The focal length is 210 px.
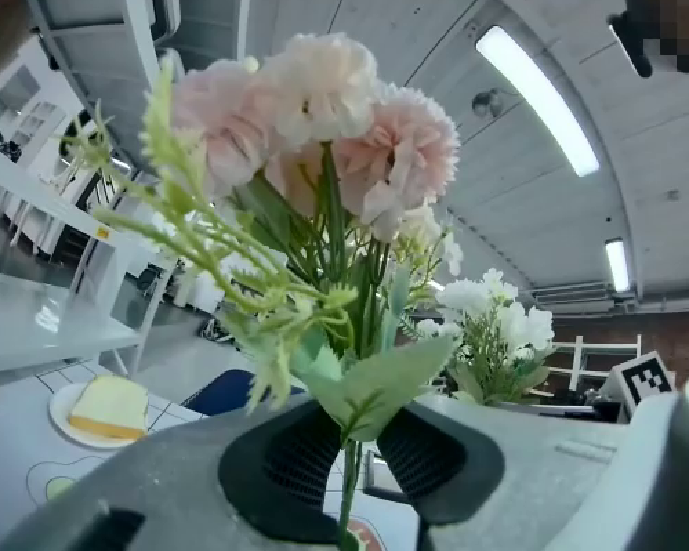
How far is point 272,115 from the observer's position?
0.067 m

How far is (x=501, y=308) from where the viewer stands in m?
0.202

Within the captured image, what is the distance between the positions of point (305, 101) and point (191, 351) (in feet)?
12.794

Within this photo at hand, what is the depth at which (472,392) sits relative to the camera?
0.566ft

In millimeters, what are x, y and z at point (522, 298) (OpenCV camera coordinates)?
(3375, 415, 3171)

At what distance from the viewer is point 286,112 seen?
68 millimetres

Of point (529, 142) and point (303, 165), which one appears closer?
point (303, 165)

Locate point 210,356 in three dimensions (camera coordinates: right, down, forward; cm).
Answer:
(-225.5, 133.5, 303.0)

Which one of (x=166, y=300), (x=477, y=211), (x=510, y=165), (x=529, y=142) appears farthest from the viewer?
(x=166, y=300)

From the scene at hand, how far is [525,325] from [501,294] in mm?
45

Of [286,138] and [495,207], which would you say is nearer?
[286,138]

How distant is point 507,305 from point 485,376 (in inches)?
3.40

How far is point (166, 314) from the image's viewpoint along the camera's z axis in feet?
10.829

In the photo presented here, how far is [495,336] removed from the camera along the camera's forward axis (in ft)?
0.649

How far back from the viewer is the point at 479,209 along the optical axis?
7.262ft

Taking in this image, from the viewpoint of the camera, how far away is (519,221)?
2.049 m

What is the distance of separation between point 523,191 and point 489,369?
2.474m

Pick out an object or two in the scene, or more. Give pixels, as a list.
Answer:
- small green vase [358,550]
